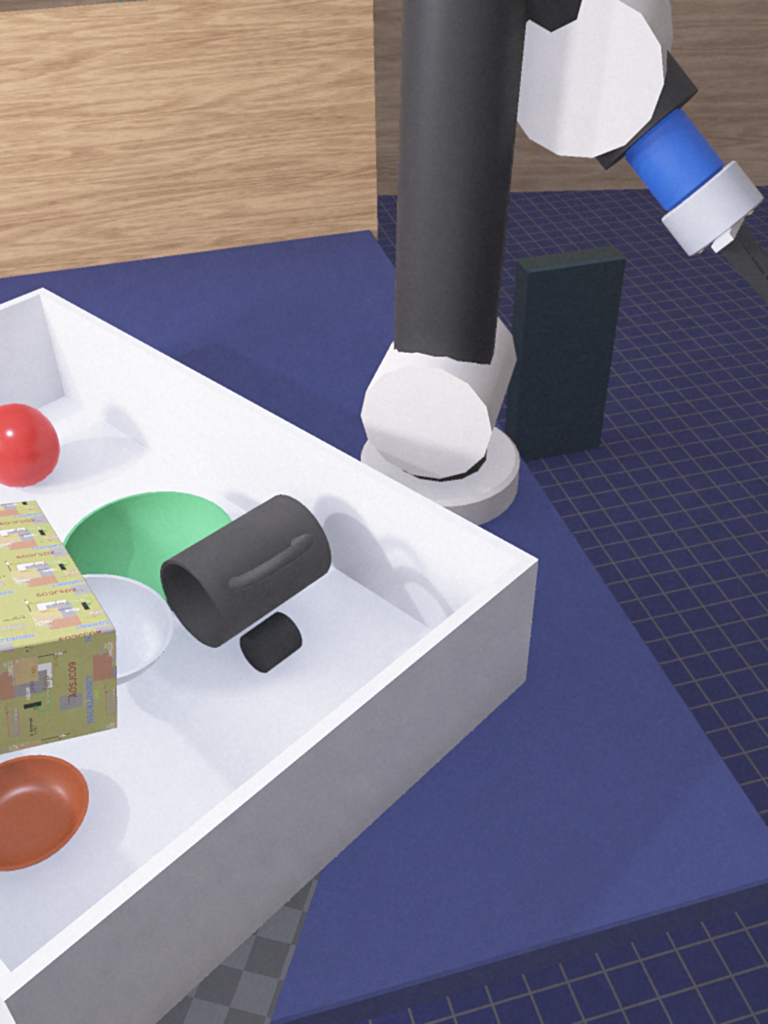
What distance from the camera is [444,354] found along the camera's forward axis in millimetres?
811

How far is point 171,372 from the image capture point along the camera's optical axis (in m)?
0.887

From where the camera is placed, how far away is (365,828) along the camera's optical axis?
66.0 cm

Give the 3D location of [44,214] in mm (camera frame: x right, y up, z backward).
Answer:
(-419, 367, -1261)

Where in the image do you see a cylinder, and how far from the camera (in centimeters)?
(270, 642), 74.6 centimeters

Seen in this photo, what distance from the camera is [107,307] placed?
48.32 inches

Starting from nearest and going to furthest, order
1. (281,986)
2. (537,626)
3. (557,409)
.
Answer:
(281,986) < (537,626) < (557,409)

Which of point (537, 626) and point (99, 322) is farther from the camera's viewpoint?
point (99, 322)

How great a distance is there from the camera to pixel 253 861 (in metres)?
0.570

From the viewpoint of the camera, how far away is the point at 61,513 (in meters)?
0.915

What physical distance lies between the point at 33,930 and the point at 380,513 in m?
0.360

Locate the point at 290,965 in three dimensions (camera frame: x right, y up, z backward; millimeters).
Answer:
(-54, -262, -591)

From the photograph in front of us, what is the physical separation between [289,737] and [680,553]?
4.394ft

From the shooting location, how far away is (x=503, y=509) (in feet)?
2.967

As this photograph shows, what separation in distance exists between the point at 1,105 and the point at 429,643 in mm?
906

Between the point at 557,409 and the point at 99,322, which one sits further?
the point at 557,409

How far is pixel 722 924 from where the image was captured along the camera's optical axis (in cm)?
133.3

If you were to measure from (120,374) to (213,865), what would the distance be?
0.545 metres
